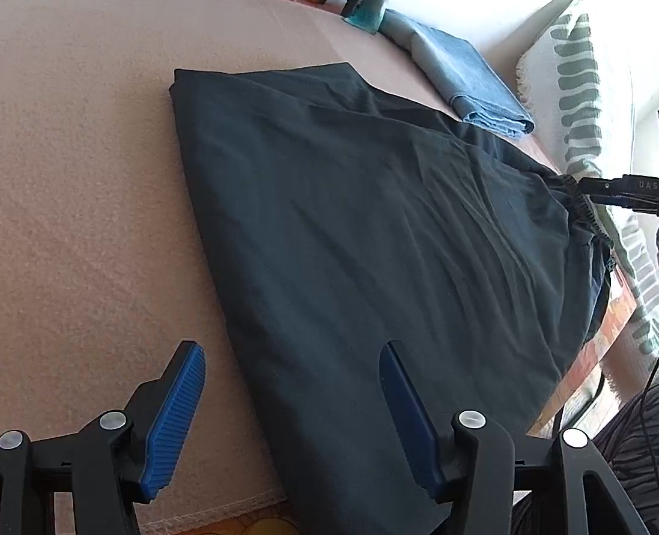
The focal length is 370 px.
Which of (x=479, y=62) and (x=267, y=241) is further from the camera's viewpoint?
(x=479, y=62)

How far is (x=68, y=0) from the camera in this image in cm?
21.6

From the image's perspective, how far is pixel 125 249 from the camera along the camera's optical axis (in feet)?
0.47

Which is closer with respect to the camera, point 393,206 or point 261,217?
point 261,217

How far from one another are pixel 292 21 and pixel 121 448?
459mm

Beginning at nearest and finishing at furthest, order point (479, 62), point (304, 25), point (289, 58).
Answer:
point (289, 58) → point (304, 25) → point (479, 62)

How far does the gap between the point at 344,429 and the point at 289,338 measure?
0.144 ft

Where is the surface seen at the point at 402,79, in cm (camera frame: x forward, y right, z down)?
(42.3, 9.8, -23.9)

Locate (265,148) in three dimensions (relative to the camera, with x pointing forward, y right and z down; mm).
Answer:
(201, -36, -68)

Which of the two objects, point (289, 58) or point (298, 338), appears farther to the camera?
point (289, 58)

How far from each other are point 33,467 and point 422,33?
0.66 meters

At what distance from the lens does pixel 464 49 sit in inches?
23.46

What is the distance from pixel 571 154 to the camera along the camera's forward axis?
0.70 metres

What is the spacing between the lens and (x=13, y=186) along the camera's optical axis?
0.414ft

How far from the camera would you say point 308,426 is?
13.2cm

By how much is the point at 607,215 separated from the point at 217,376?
833 mm

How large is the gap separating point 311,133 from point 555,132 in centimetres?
78.4

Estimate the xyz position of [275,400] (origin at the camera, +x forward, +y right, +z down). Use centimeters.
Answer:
(13.6, -2.0, 5.2)

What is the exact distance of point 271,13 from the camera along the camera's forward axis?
36.5cm

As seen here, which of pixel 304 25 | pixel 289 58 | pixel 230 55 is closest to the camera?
pixel 230 55

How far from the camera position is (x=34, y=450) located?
57mm

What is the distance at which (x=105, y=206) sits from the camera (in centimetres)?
14.9

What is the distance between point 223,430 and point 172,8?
374 millimetres
